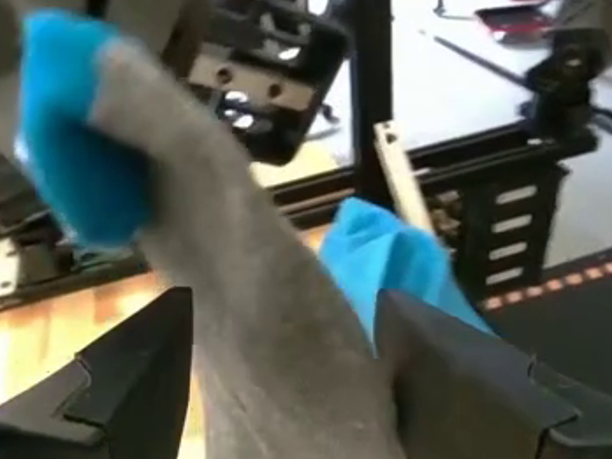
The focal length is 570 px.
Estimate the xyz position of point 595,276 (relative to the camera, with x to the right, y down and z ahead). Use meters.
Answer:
(0.784, 0.129, 1.660)

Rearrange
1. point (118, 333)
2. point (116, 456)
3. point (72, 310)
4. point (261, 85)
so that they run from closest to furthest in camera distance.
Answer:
point (116, 456) → point (118, 333) → point (261, 85) → point (72, 310)

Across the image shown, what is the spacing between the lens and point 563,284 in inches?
64.68

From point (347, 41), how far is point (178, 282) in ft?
0.462

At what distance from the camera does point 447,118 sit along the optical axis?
2433 millimetres

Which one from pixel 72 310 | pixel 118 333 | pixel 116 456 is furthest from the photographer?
pixel 72 310

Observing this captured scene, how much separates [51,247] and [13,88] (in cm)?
45.0

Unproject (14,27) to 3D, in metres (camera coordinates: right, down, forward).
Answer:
(-0.076, -0.053, 0.140)

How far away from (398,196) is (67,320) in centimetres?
34.7

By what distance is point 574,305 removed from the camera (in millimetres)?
1582

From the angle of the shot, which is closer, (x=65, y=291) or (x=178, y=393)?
(x=178, y=393)

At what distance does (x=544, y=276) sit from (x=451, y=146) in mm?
224

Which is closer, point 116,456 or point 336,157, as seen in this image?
point 116,456

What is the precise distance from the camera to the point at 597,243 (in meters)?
1.787

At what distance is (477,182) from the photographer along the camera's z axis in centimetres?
67.0

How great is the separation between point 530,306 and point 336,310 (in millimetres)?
1611

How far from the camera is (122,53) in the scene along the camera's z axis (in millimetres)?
84

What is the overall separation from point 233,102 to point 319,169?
18.77 inches

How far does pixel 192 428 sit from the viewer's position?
43.0cm

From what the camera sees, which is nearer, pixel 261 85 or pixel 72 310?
pixel 261 85

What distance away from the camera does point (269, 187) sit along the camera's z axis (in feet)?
2.159

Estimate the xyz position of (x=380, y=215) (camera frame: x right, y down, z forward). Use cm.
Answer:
(6.5, -1.3, 52.1)

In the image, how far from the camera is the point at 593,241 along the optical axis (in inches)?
70.72
